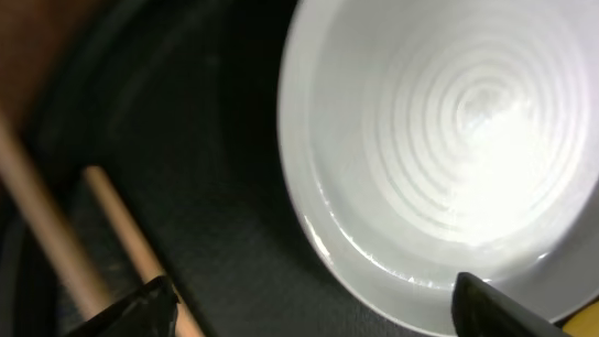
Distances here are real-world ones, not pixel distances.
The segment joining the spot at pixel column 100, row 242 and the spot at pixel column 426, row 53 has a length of 6 in.
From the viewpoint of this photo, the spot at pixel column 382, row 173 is 6 in away.
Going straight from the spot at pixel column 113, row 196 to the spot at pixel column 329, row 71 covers 4 in.
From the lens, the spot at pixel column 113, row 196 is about 5 in away.
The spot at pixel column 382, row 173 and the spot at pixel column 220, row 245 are 3 in apart.
